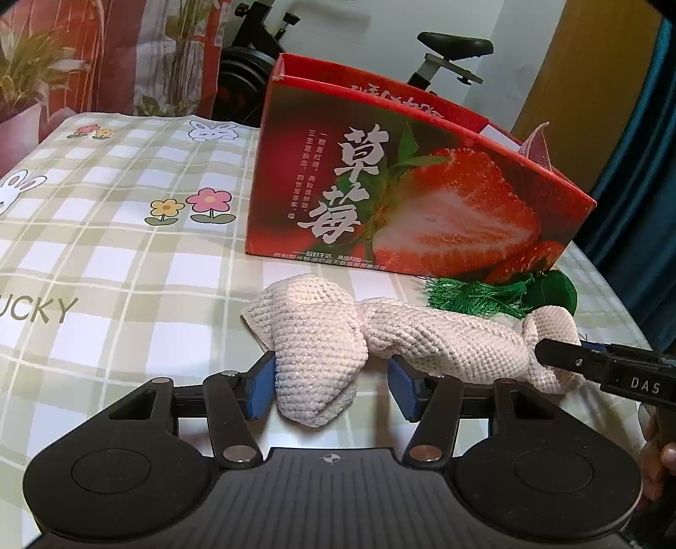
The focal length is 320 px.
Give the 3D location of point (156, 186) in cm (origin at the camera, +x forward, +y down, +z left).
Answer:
(25.5, -9.6, 16.8)

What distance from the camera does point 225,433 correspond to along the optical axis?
0.222ft

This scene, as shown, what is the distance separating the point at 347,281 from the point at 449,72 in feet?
4.130

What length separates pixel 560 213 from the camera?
22.5 centimetres

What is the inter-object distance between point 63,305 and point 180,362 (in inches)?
3.70

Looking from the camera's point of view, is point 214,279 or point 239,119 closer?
point 214,279

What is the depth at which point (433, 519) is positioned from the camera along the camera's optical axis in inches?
1.62

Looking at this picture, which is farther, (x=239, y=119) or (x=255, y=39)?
(x=239, y=119)

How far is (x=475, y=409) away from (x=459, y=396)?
0.53 inches

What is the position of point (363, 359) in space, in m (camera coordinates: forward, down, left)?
(0.141, 0.033, -0.014)

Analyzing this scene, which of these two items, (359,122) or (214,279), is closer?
(359,122)

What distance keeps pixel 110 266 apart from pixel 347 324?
0.546 ft

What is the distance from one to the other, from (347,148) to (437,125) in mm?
59

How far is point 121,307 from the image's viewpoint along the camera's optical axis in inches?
6.36

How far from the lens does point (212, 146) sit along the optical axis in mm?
341

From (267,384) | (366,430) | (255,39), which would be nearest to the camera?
(267,384)

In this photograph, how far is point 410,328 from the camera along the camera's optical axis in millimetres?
156

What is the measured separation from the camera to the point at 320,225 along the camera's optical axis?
0.699ft

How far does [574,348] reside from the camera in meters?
0.162

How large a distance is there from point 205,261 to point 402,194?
142 mm

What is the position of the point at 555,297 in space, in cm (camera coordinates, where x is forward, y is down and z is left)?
(23.9, 0.9, -20.6)

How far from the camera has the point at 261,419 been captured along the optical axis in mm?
142

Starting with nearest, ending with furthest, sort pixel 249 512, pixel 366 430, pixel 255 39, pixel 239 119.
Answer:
1. pixel 249 512
2. pixel 366 430
3. pixel 255 39
4. pixel 239 119
